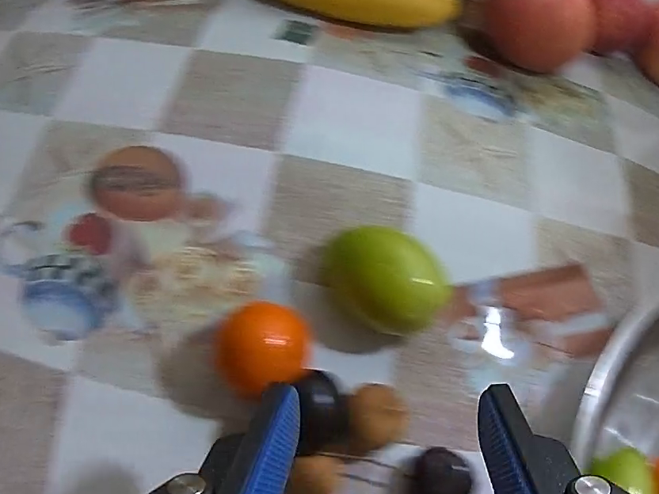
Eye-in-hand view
the green fruit at [377, 271] breadth	0.051 m
